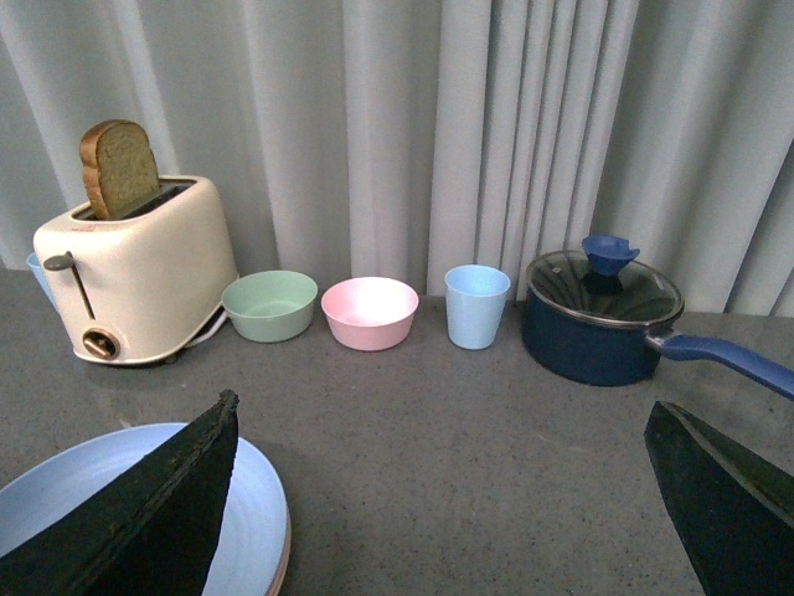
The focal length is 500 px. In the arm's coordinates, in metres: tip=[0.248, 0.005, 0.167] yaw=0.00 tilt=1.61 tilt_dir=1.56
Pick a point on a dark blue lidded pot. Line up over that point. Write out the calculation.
Dark blue lidded pot: pixel (602, 317)
Spot straight below the gripper: below the picture
Offset right in the picture ≈ 0.193 m
Offset up in the picture ≈ 0.353 m
Picture right, in the arm's axes = (cos(yaw), sin(yaw)) = (cos(0.00), sin(0.00)) = (1.000, 0.000)
Picture up, in the arm's axes = (-sin(yaw), cos(yaw)) = (0.000, 1.000)
Move = offset right × picture right + offset up × picture up = 0.193 × (1.000, 0.000) + 0.353 × (0.000, 1.000) = (0.193, 0.353) m
New position = tip + move = (0.248, 0.005) + (0.193, 0.353) = (0.441, 0.358) m
Length of the move = √(0.193² + 0.353²) = 0.402 m
Already lined up (within 0.02 m)? 0.402 ≥ 0.02, so no
